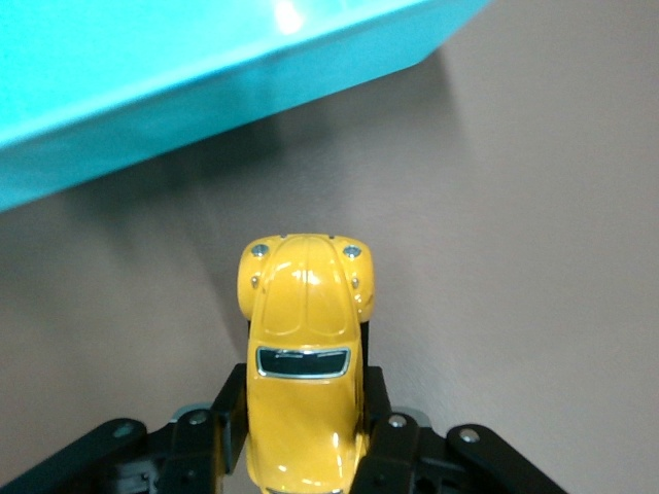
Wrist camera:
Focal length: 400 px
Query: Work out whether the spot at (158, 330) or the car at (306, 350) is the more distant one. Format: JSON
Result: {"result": "spot at (158, 330)"}
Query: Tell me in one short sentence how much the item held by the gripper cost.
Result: The photo can't show what it cost, so I can't tell.
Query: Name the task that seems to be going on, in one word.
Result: Grasping
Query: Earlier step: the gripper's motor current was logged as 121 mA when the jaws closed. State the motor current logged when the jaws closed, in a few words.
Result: 121 mA
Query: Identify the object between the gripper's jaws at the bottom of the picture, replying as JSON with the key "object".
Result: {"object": "yellow toy car"}
